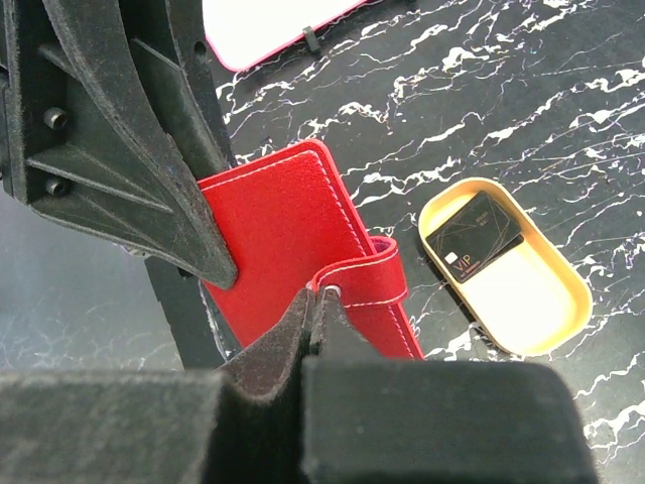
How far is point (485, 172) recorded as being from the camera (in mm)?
503

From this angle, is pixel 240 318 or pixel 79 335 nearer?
pixel 240 318

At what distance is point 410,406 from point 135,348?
1.953ft

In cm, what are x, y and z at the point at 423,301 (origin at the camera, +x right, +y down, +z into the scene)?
(11.3, 6.6, 48.1)

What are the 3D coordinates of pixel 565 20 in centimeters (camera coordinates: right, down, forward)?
(30.4, -27.6, 53.1)

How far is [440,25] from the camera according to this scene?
576 mm

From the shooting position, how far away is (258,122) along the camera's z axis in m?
0.61

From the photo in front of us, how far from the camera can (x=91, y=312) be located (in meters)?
0.59

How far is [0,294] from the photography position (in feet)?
2.12

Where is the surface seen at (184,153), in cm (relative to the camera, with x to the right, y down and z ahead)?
(-5.1, -3.3, 16.4)

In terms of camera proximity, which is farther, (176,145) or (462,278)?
(462,278)

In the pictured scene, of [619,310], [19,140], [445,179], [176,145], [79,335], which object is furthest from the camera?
[79,335]

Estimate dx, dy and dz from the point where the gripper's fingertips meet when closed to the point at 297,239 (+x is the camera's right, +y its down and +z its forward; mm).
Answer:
(-6, -20, 3)

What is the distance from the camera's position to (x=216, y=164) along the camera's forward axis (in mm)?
164

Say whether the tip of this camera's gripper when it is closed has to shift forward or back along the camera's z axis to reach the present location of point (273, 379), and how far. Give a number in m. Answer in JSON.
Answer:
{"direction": "back", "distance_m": 0.077}

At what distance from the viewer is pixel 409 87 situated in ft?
1.84

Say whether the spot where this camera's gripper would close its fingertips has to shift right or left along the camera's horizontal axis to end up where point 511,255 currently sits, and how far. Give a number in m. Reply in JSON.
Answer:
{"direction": "right", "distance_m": 0.206}

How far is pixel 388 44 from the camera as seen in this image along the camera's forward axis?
1.935 ft

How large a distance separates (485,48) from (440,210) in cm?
23.2

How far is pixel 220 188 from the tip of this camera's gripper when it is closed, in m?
0.05

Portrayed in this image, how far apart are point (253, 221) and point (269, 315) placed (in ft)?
0.14

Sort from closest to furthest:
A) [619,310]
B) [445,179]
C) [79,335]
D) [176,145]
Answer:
1. [176,145]
2. [619,310]
3. [445,179]
4. [79,335]

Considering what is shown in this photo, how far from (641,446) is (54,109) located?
0.51 m

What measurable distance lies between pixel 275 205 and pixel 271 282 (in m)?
0.03

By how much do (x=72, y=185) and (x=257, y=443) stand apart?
150mm

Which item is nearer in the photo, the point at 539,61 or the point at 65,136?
the point at 65,136

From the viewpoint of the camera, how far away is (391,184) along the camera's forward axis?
0.53m
